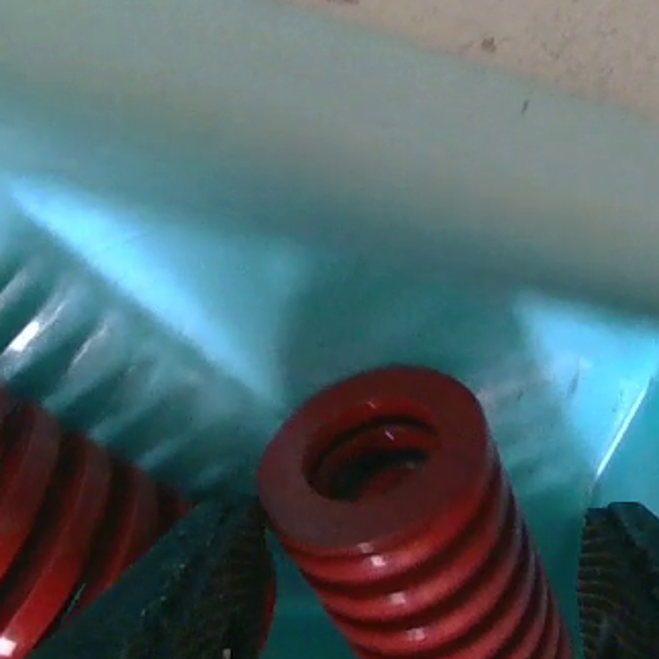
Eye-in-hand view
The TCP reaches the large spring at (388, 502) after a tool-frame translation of 0.2 inches to the left, 0.4 inches up and 0.1 inches back.
